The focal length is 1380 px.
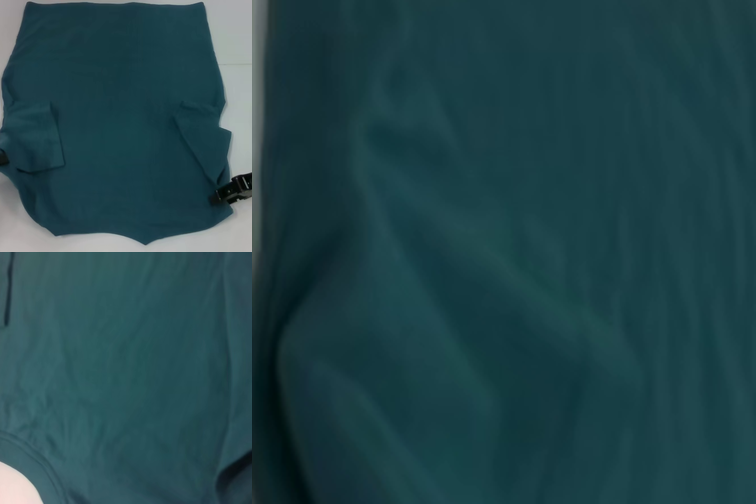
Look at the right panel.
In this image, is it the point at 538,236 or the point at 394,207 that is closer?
the point at 394,207

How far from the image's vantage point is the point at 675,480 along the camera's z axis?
14.82 inches

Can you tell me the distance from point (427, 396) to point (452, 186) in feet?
0.211

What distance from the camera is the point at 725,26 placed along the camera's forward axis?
1.815ft

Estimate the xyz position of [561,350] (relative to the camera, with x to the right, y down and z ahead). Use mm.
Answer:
(13, 22, 302)

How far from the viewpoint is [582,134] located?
39.7 centimetres

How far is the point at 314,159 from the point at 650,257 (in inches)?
6.71

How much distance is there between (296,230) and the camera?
25.3 centimetres

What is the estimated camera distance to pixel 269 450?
23.3cm

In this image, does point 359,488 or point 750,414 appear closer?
point 359,488

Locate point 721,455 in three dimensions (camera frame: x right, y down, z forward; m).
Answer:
(0.065, 0.061, 0.411)

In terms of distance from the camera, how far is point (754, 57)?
22.74 inches

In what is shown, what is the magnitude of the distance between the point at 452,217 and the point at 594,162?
112 mm

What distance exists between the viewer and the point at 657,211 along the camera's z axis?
16.94 inches

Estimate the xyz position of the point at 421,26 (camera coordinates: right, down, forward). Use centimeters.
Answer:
(-2.0, -5.3, 33.0)

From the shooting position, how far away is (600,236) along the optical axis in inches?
15.15

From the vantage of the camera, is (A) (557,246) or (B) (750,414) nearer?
(A) (557,246)

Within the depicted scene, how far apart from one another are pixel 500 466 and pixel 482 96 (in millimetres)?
107

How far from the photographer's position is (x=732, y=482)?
1.351 ft

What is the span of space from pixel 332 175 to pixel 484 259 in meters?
0.043

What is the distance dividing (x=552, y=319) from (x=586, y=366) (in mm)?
16

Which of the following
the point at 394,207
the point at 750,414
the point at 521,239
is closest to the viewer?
the point at 394,207

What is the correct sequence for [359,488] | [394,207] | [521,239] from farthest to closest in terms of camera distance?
1. [521,239]
2. [394,207]
3. [359,488]
